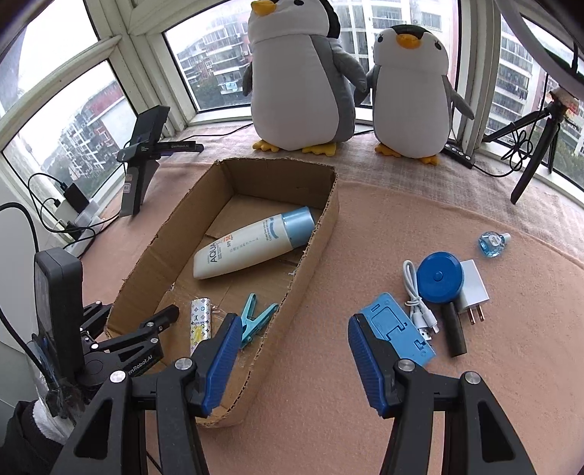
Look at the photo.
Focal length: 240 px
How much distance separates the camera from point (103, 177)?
In camera coordinates, point (103, 177) has a depth of 18.2 inches.
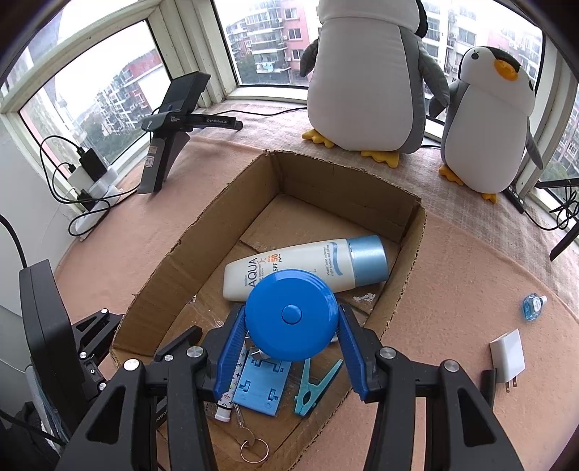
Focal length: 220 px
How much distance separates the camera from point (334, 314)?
In camera coordinates, point (334, 314) has a depth of 4.3 inches.
